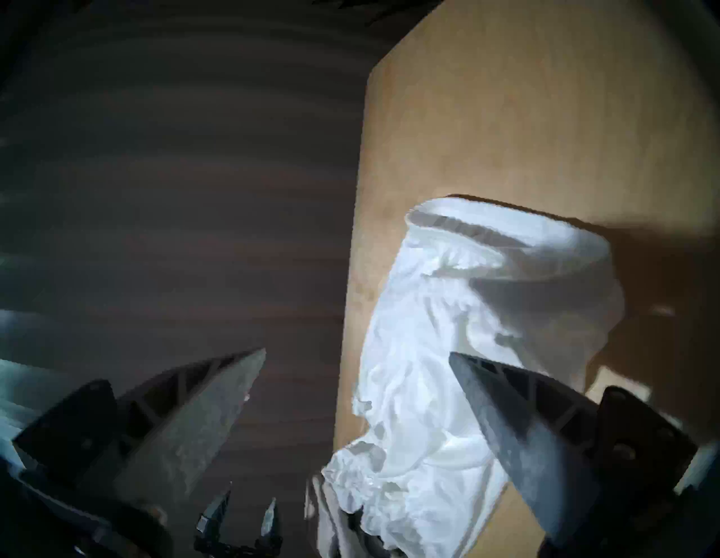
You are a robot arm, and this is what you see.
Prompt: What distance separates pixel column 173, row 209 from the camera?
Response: Estimated at 30.7in.

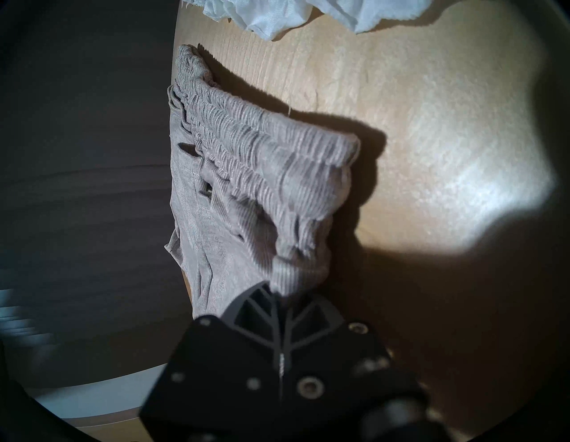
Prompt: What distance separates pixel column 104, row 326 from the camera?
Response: Estimated at 64.2in.

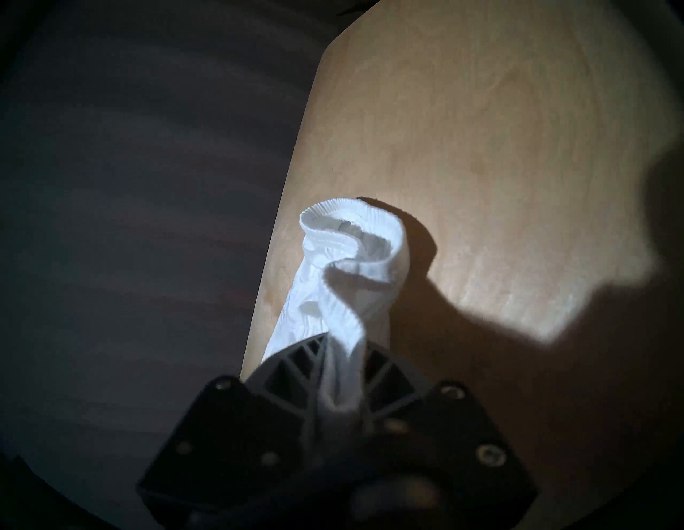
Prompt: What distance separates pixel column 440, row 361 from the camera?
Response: Estimated at 3.9in.

